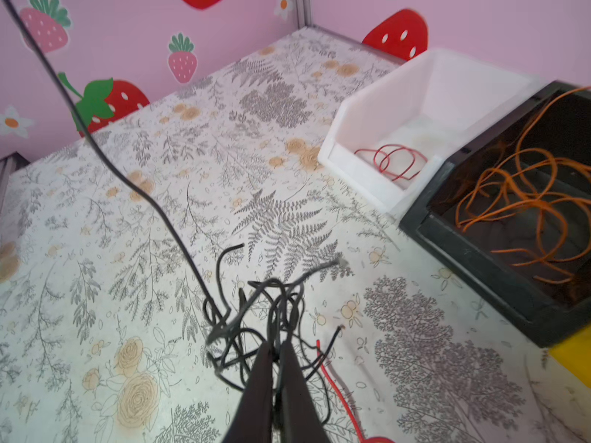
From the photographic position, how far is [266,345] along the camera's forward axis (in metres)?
0.090

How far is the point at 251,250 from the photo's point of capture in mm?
281

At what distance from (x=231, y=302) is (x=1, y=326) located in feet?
0.934

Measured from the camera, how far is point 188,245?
29.5cm

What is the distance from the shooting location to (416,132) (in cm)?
34.7

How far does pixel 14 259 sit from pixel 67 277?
113 millimetres

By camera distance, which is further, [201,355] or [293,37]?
[293,37]

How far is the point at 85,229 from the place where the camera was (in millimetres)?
333

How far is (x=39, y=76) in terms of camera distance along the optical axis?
429mm

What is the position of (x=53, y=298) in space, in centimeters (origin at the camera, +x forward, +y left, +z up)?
(27.9, 29.4, -8.8)

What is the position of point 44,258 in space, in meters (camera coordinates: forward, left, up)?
(0.314, 0.345, -0.048)

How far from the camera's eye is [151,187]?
36.2 cm

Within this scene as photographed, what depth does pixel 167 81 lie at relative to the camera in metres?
0.557

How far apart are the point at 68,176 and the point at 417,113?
1.906 feet

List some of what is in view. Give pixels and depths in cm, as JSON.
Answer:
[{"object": "black bin", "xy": [500, 268], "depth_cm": 19.6}]

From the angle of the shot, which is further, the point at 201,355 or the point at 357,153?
the point at 357,153

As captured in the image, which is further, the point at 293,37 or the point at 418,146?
the point at 293,37

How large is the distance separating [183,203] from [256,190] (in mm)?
106
